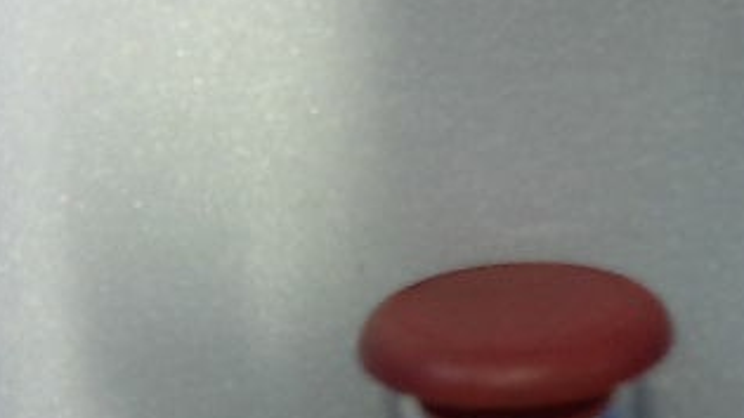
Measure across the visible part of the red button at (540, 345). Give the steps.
Physical size: about 3.9 cm
Edge pixels: (360, 345), (667, 345)
Size in the image = 667 - 360 = 307 px
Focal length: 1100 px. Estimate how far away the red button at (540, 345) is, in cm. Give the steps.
Distance from the camera = focal length * physical size / size in the image = 1100 * 3.9 / 307 = 14.0 cm
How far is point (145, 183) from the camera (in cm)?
15.4
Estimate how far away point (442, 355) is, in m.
0.13
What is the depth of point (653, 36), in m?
0.15
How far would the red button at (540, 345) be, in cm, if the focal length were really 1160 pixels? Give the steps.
Distance from the camera = focal length * physical size / size in the image = 1160 * 3.9 / 307 = 14.7 cm
